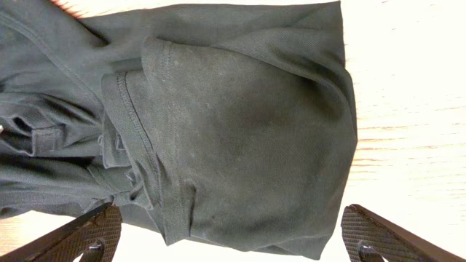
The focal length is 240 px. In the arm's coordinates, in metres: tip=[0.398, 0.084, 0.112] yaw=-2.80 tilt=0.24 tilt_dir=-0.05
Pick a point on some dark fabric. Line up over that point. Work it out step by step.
Dark fabric: at (178, 109)
Going straight down, the gripper lands at: (258, 138)
Offset right in the image ≈ -0.062 m
Offset up in the image ≈ 0.019 m
Image right, in the arm's axes = (cos(yaw), sin(yaw)) = (cos(-2.80), sin(-2.80)) = (-0.942, -0.335)
Image up, in the arm's axes = (-sin(yaw), cos(yaw)) = (0.335, -0.942)
Move = offset right * image right + offset up * image up = -0.062 * (-0.942, -0.335) + 0.019 * (0.335, -0.942) = (0.065, 0.003) m
Goal = tip + move = (0.398, 0.084) + (0.065, 0.003) = (0.463, 0.087) m
Distance to move = sqrt(0.065^2 + 0.003^2) = 0.065 m
Already lined up (within 0.02 m)? 0.065 >= 0.02, so no
